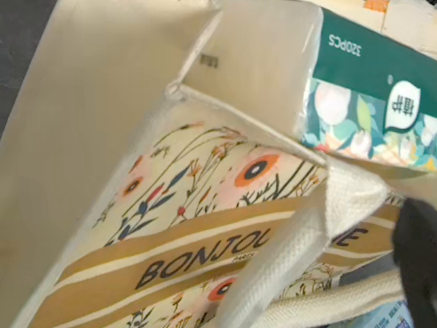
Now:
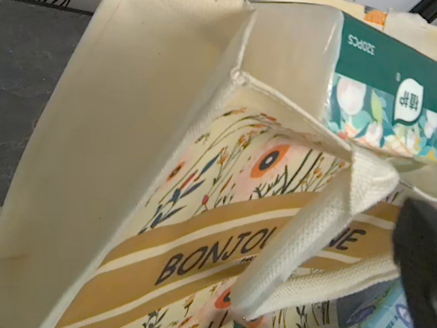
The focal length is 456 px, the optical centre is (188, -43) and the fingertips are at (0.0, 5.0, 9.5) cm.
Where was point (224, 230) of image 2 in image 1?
[209, 236]
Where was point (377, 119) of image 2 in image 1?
[364, 128]
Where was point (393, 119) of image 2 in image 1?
[384, 127]
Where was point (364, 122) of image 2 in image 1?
[348, 132]
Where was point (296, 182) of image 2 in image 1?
[290, 188]
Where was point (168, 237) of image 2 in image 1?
[141, 248]
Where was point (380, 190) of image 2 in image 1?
[364, 207]
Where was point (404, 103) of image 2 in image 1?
[397, 108]
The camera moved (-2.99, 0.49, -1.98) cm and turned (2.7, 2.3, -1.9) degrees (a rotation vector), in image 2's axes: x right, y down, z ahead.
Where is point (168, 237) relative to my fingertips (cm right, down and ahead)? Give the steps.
Match in image 1: (141, 248)
Lens distortion: small
Corrected for the turn = (141, 248) rotated by (-2.7, -2.3, 1.9) degrees = (110, 279)
Shift in x = 110 - 168 = -58 px
Pixels from centre = 110 - 188 = -78 px
Depth = (focal length * move right - pixels from centre * move ahead) / shift = (456 * (-2.99) - (-78) * (-1.98)) / (-58) = (-1363.44 - 154.44) / (-58) = -1517.88 / (-58) = 26.2 cm
Right of the camera ~ -1.2 cm
Down from the camera ~ 15.0 cm
Offset = (right, down, depth) - fingertips = (-1.2, 15.0, 26.2) - (0.0, 5.0, 9.5) = (-1.2, 10.0, 16.7) cm
Between the fingers? no
